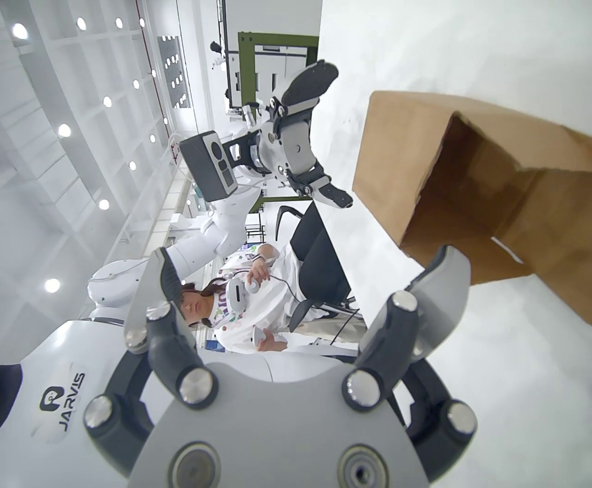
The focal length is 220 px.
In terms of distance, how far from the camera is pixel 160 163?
6332 millimetres

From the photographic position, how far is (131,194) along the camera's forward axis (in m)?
5.322

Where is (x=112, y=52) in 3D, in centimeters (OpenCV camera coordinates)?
(-408.8, -406.9, 459.7)

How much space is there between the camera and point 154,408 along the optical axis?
308mm

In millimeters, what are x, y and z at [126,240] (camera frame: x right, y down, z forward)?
(-3876, 225, 5021)

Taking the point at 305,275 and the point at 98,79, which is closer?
the point at 305,275

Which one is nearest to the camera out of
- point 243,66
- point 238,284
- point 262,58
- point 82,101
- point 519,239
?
point 519,239

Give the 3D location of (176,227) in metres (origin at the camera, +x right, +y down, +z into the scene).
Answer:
(-3.020, -0.105, 5.732)

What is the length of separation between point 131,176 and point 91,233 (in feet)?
5.709

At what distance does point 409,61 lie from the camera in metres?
0.217

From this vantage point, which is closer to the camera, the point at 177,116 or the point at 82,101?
the point at 82,101

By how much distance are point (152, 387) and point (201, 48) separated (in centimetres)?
738.4

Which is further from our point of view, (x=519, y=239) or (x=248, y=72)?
(x=248, y=72)

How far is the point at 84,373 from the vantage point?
286 millimetres

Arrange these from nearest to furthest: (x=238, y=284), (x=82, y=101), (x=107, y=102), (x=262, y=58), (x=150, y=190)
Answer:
(x=238, y=284), (x=262, y=58), (x=82, y=101), (x=107, y=102), (x=150, y=190)

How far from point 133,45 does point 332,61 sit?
7.708 meters

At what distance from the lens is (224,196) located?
0.234 m

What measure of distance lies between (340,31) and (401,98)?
13.01 inches

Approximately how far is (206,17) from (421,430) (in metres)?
7.558

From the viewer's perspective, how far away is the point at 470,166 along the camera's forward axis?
16.6 centimetres

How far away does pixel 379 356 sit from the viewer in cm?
6.4

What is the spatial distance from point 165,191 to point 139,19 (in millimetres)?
4514

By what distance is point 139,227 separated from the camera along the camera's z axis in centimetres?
548.8
